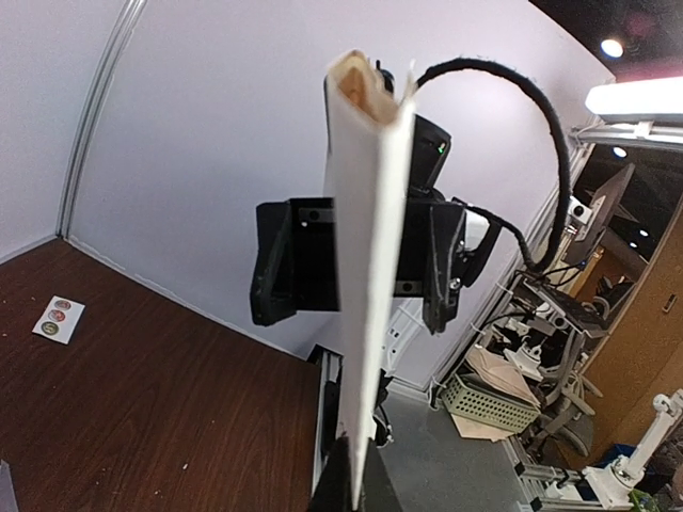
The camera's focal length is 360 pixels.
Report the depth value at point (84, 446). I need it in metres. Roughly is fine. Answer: ~0.33 meters
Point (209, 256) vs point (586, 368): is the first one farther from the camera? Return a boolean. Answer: false
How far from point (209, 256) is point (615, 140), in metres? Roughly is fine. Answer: ~0.86 meters
